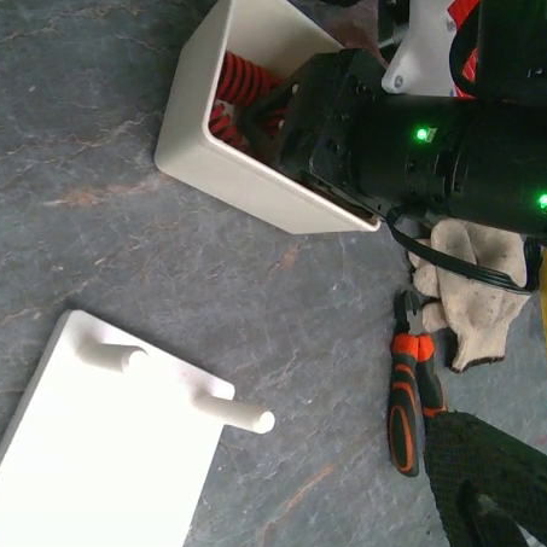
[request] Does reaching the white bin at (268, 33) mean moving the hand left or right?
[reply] Right
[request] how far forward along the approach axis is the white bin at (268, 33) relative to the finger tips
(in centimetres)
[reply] 28.4 cm
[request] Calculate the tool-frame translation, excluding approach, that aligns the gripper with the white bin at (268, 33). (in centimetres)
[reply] Right 3.8 cm and up 9.4 cm
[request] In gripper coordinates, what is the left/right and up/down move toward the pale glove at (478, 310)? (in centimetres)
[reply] Right 25.2 cm and down 13.1 cm
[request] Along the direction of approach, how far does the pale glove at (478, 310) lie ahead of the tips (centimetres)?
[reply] 31.9 cm
